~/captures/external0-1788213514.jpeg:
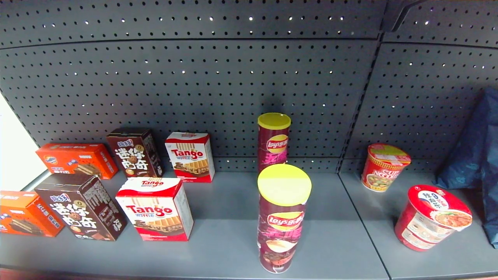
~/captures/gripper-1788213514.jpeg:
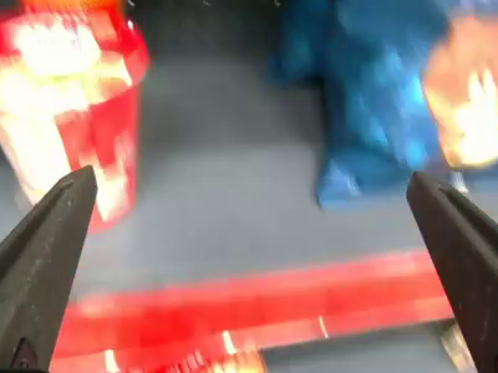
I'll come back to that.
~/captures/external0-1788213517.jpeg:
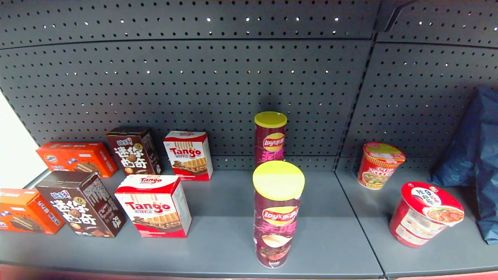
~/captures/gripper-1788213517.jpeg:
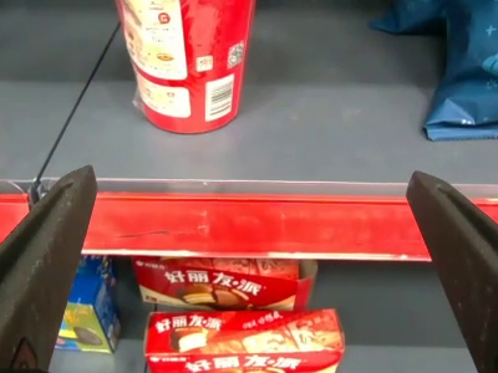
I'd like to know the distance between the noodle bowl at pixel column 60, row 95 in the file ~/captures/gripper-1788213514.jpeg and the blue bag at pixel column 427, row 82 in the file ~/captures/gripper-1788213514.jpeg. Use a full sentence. Between the noodle bowl at pixel column 60, row 95 in the file ~/captures/gripper-1788213514.jpeg and the blue bag at pixel column 427, row 82 in the file ~/captures/gripper-1788213514.jpeg, the distance is 21.8 cm.
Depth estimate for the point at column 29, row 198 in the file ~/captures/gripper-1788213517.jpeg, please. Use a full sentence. The point at column 29, row 198 in the file ~/captures/gripper-1788213517.jpeg lies at roughly 24.1 cm from the camera.
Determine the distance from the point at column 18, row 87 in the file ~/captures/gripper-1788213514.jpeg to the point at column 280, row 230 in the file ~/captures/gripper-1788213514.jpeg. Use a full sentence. A straight line from the point at column 18, row 87 in the file ~/captures/gripper-1788213514.jpeg to the point at column 280, row 230 in the file ~/captures/gripper-1788213514.jpeg would be 17.4 cm long.
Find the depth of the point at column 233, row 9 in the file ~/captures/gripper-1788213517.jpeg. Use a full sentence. Measured from the camera, the point at column 233, row 9 in the file ~/captures/gripper-1788213517.jpeg is 22.8 cm away.
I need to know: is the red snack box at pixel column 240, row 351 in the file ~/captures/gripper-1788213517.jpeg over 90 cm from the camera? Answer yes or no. No
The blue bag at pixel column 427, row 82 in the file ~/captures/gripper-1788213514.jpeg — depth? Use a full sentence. The distance between the lens and the blue bag at pixel column 427, row 82 in the file ~/captures/gripper-1788213514.jpeg is 26.8 cm.
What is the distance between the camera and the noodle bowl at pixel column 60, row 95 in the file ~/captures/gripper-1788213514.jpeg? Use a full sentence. Looking through the camera, the noodle bowl at pixel column 60, row 95 in the file ~/captures/gripper-1788213514.jpeg is about 18.5 cm away.
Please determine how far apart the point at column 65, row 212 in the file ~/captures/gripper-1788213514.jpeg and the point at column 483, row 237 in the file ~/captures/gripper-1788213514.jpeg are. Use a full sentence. A string stretched from the point at column 65, row 212 in the file ~/captures/gripper-1788213514.jpeg to the point at column 483, row 237 in the file ~/captures/gripper-1788213514.jpeg would measure 9.9 cm.
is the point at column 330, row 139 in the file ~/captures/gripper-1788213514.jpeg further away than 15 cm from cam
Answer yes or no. Yes
